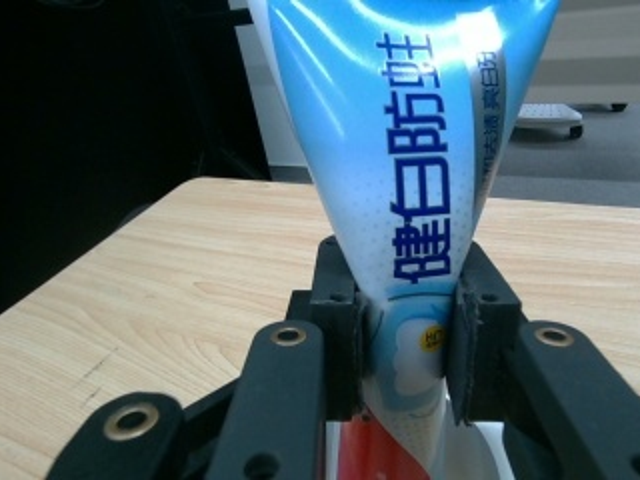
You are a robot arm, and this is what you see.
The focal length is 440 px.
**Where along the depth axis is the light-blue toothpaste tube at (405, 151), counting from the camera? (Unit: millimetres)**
72 mm

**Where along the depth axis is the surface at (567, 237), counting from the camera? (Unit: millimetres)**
340 mm

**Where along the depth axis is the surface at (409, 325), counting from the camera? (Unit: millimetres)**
82 mm

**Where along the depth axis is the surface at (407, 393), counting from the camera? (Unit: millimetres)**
87 mm

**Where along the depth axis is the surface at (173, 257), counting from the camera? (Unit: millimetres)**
435 mm

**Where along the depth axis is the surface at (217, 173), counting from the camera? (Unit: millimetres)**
1591 mm

